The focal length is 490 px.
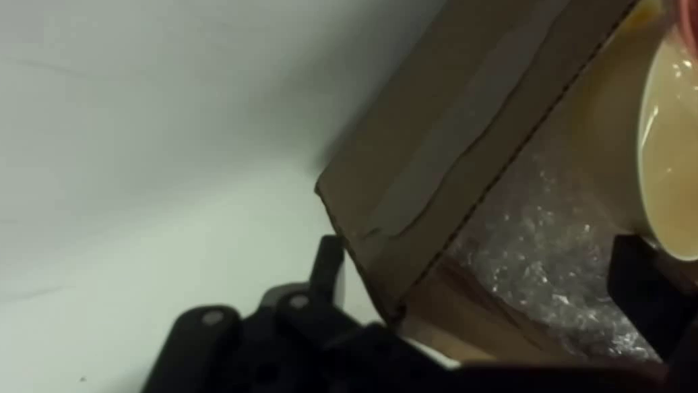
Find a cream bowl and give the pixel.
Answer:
(684, 162)

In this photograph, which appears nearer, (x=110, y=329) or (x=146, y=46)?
(x=146, y=46)

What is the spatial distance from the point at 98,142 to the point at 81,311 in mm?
87

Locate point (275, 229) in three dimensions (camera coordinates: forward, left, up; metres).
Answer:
(0.256, 0.037, -0.017)

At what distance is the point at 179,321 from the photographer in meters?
0.111

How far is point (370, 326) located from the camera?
0.327 ft

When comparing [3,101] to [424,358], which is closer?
[424,358]

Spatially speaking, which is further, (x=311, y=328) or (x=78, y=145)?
(x=78, y=145)

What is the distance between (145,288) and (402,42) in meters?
0.176

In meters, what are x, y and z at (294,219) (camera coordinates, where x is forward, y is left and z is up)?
(0.256, 0.028, -0.012)

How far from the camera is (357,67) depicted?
23.6cm

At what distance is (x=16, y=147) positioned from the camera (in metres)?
0.223

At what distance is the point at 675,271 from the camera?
0.410 feet

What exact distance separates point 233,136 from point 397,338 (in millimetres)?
165

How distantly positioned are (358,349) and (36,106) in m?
0.195

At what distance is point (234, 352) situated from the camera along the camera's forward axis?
0.109m

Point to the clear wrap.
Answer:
(546, 250)

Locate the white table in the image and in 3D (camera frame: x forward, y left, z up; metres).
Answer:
(96,149), at (0.228, 0.112, 0.021)

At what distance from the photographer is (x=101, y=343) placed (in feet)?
0.856

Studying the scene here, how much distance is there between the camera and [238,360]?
0.111 metres
